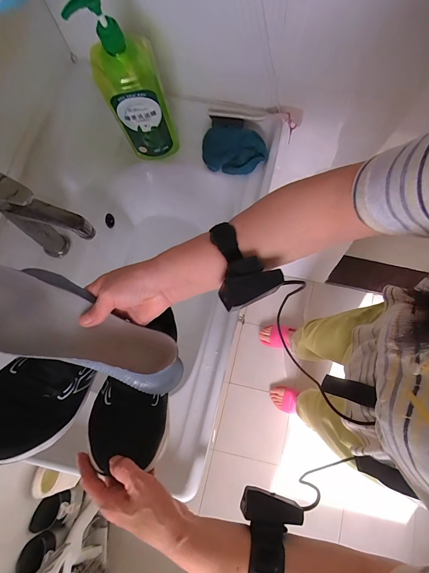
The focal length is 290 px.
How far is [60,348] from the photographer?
1.089ft

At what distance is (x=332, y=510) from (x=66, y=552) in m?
1.058

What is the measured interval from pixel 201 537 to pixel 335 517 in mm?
1261

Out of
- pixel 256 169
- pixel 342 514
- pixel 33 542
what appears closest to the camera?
pixel 256 169

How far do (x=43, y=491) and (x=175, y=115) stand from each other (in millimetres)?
1044

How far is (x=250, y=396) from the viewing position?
1.311m

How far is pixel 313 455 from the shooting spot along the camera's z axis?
3.837 feet

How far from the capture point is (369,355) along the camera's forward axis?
0.422 m

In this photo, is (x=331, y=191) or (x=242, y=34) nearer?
(x=331, y=191)

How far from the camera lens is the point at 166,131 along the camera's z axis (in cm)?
70.6

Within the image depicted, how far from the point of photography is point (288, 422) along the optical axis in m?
1.259

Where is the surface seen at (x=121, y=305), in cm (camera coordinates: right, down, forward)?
(-10.1, 2.7, 33.3)

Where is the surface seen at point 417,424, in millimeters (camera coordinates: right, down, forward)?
(166, 114, 203)

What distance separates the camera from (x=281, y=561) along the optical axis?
244mm

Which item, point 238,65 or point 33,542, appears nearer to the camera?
point 238,65

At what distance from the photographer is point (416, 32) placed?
55.2 centimetres

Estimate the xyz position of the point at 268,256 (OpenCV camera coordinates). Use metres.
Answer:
(0.063, -0.029, 0.333)

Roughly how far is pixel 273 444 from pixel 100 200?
1161 millimetres

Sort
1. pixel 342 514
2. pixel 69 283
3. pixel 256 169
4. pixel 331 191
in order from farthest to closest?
1. pixel 342 514
2. pixel 256 169
3. pixel 69 283
4. pixel 331 191

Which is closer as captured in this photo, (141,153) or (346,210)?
(346,210)

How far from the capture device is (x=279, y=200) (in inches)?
13.15

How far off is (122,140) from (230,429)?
3.728ft

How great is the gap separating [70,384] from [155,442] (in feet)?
0.732
